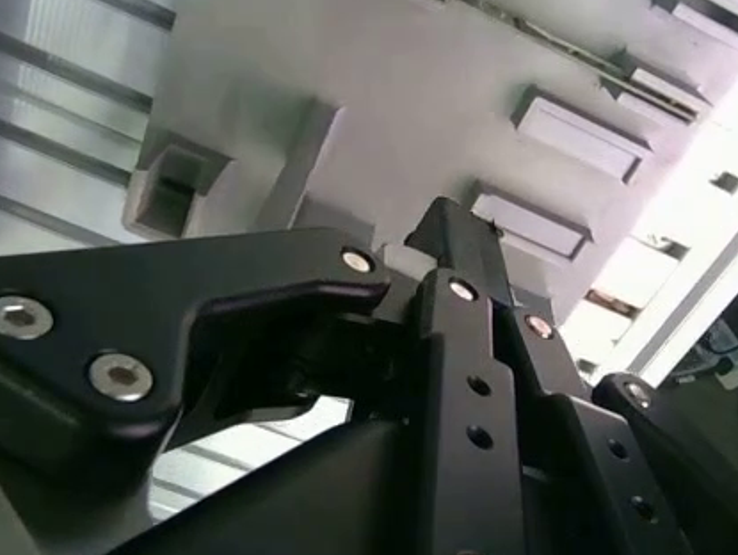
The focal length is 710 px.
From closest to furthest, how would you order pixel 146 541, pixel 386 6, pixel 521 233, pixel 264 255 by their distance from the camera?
pixel 146 541
pixel 264 255
pixel 386 6
pixel 521 233

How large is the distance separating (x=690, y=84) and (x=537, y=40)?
66 mm

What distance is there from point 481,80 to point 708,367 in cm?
124.4

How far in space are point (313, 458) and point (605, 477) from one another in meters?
0.037

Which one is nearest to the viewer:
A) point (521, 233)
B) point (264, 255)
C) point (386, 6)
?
point (264, 255)

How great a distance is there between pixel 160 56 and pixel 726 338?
1.272 m

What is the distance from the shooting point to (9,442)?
0.073m

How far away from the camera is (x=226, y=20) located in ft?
0.939

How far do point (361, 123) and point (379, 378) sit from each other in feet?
0.667

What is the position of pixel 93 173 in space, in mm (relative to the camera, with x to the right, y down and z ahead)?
(-128, -49, 335)

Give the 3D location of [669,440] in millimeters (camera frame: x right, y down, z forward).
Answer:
(48, 26, 110)

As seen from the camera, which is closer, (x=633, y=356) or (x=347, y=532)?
(x=347, y=532)

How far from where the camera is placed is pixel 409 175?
313 mm

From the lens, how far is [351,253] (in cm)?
12.2

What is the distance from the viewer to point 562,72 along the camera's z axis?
28.3 cm

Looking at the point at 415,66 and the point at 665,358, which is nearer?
the point at 415,66

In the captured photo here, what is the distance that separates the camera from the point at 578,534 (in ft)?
0.280

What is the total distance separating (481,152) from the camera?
304 mm

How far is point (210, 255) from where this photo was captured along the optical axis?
0.101 metres

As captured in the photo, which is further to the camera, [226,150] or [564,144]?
[226,150]

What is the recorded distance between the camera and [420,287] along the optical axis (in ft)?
0.414

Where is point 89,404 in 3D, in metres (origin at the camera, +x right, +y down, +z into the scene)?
(-0.027, 0.012, 0.070)

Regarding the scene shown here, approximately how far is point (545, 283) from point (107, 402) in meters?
0.288
